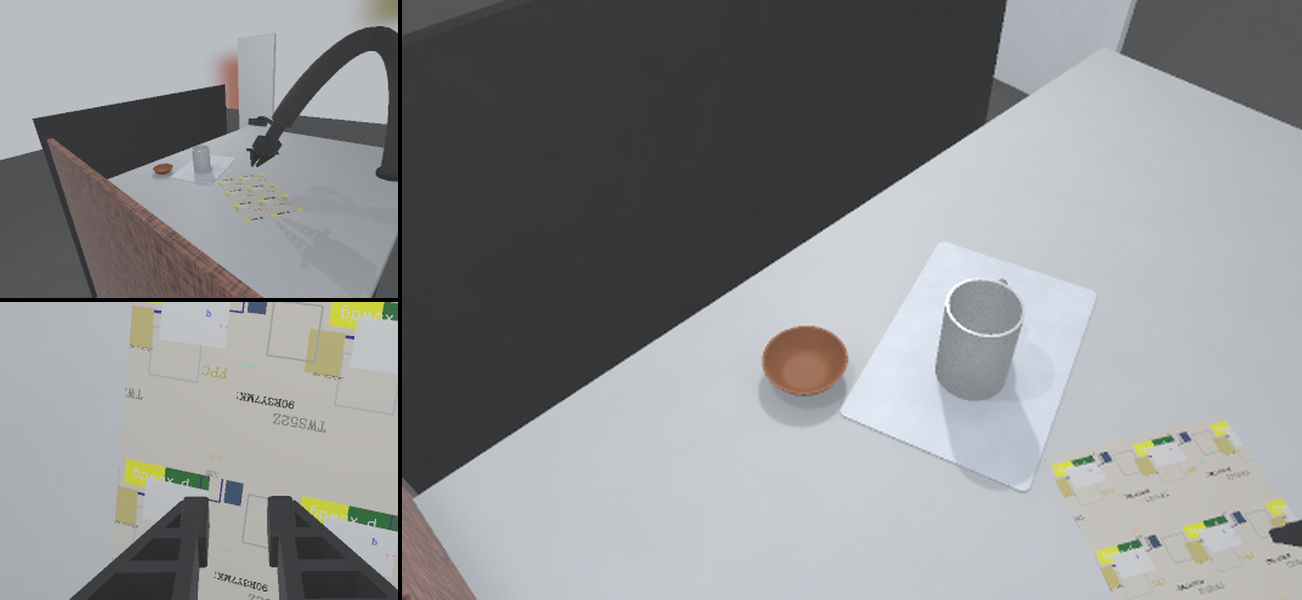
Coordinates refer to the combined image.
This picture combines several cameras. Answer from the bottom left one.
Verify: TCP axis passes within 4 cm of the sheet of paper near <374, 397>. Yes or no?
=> no
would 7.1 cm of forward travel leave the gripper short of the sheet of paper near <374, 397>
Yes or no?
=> yes
